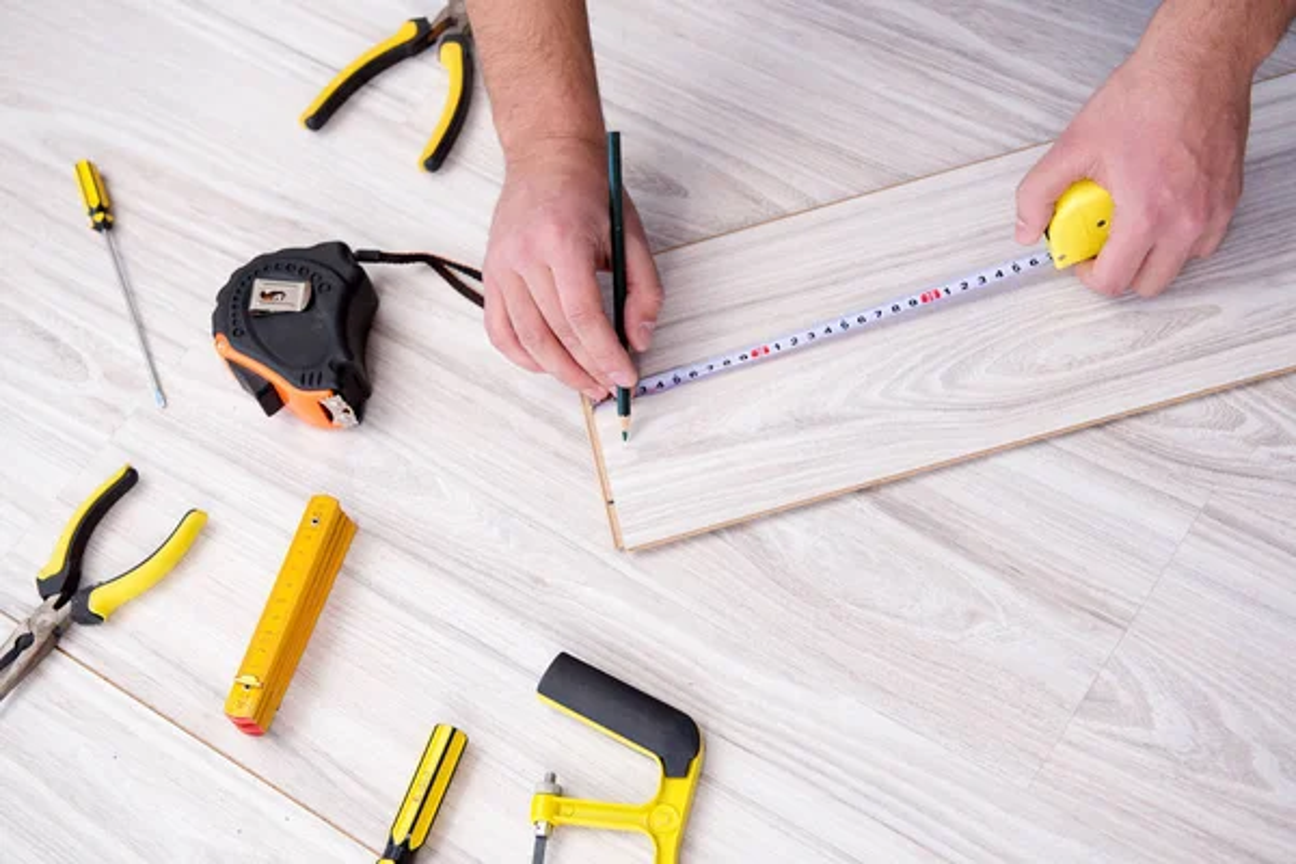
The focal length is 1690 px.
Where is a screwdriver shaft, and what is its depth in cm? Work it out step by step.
Position in the image: (135, 320)
Edge pixels: (106, 232), (163, 407)
Size in the image = sqrt((163 - 106)^2 + (407 - 232)^2) = 184 px
Physical size ≈ 11.4 cm
Distance = focal length * physical size / size in the image = 1690 * 11.4 / 184 = 104.7 cm
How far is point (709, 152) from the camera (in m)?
1.058
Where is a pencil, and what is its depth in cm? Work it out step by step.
Position in the image: (618, 268)
Edge pixels: (612, 132), (625, 439)
Size in the image = sqrt((625 - 612)^2 + (439 - 132)^2) = 307 px
Physical size ≈ 16.8 cm
Distance = focal length * physical size / size in the image = 1690 * 16.8 / 307 = 92.5 cm
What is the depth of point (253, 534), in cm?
98.8
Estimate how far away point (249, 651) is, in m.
0.942
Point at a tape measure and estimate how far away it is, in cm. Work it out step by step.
Position in the image: (1063, 253)
Edge pixels: (640, 396), (1111, 219)
Size in the image = sqrt((1111 - 640)^2 + (396 - 219)^2) = 503 px
Physical size ≈ 27.6 cm
Distance = focal length * physical size / size in the image = 1690 * 27.6 / 503 = 92.7 cm
